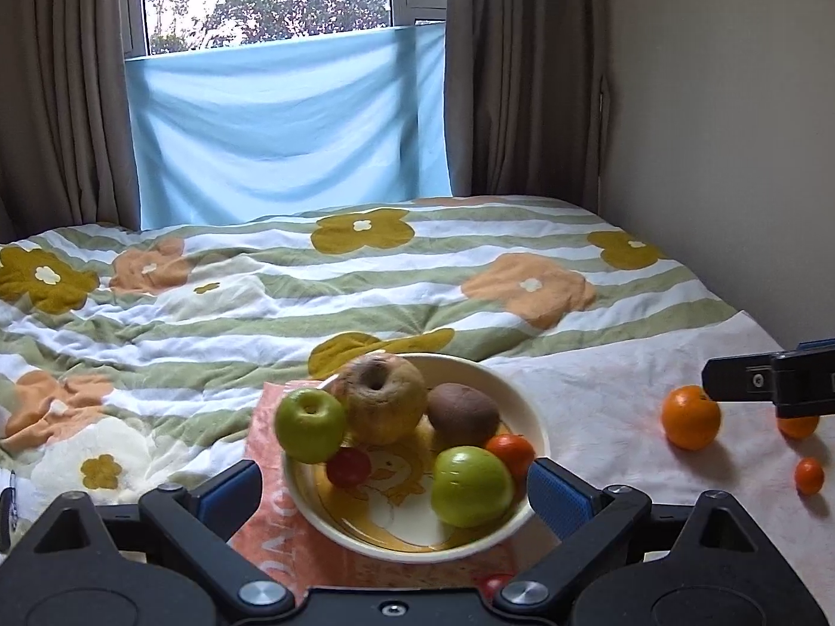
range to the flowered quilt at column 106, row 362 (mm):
784
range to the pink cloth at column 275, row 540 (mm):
288
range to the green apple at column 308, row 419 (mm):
289
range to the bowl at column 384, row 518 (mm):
304
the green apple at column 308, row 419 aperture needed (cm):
4.9
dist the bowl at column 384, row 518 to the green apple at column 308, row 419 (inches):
3.5
